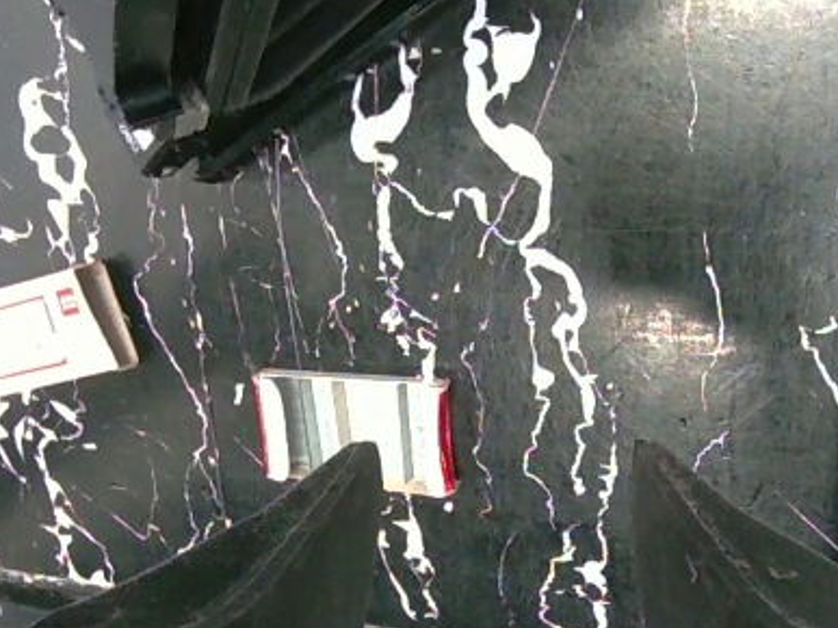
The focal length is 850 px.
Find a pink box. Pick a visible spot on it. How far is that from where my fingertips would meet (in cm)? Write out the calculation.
Where the fingertips would meet: pixel (503, 463), depth ≈ 14.9 cm
Pink box: pixel (42, 321), depth ≈ 30.9 cm
Forward = object depth − fingertip depth = 30.9 − 14.9 = 16.0 cm
Right of the fingertips ≈ -17.1 cm
Down from the fingertips ≈ -3.0 cm
Total distance = √(forward² + right² + down²) = √(16.0² + (-17.1)² + (-3.0)²) = 23.6 cm
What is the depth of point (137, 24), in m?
0.13
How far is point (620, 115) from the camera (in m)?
0.24
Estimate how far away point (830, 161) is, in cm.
22.9
